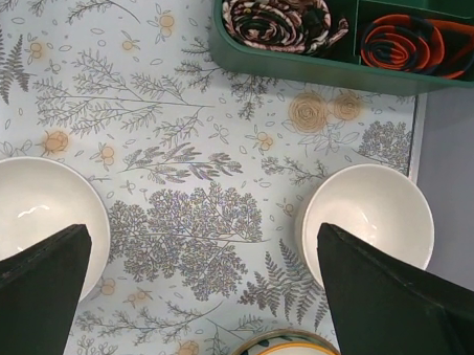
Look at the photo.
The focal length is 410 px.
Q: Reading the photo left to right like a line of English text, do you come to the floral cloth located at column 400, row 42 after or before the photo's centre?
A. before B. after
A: B
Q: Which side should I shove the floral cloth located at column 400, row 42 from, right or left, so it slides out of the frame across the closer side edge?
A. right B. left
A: B
